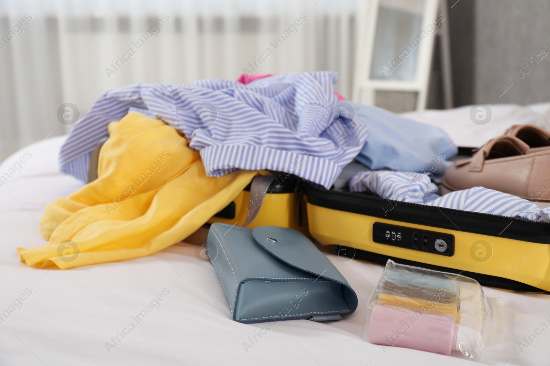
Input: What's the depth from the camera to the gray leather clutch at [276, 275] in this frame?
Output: 27.8 in
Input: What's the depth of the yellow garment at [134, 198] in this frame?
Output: 35.2 in
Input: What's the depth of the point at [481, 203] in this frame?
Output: 30.3 in
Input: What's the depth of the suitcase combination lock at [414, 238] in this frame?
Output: 30.7 in
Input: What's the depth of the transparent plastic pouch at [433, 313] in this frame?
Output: 25.7 in
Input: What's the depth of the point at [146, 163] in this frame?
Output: 35.2 in
